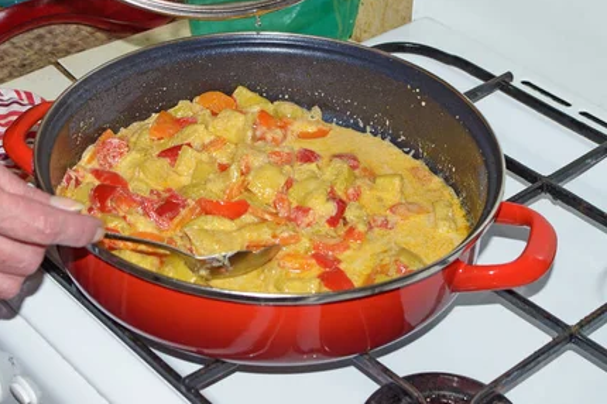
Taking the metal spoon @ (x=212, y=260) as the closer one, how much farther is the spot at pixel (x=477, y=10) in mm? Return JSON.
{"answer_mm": 310}
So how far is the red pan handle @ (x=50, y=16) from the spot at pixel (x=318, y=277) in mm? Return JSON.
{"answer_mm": 451}
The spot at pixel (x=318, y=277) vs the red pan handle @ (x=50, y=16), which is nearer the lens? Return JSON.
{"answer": "spot at pixel (x=318, y=277)"}
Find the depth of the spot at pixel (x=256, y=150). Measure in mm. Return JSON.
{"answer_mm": 1160}
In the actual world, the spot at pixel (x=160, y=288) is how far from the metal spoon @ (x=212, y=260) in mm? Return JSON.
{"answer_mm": 56}
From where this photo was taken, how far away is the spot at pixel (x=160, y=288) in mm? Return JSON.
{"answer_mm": 972}
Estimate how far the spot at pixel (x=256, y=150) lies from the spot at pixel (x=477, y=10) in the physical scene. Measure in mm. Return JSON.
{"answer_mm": 265}
